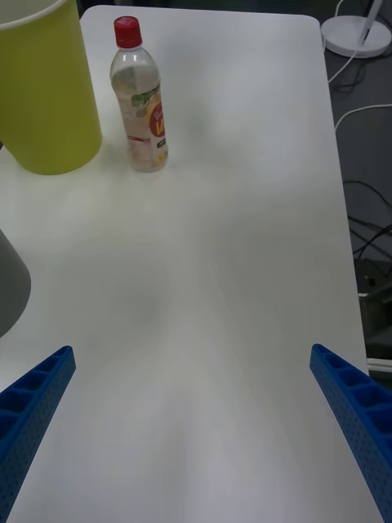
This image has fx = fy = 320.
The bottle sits 43.3 centimeters from the camera.
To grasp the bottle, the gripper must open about 5.7 centimeters.
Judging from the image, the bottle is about 20.9 centimeters long.
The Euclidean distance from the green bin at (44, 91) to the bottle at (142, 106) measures 12.7 centimeters.
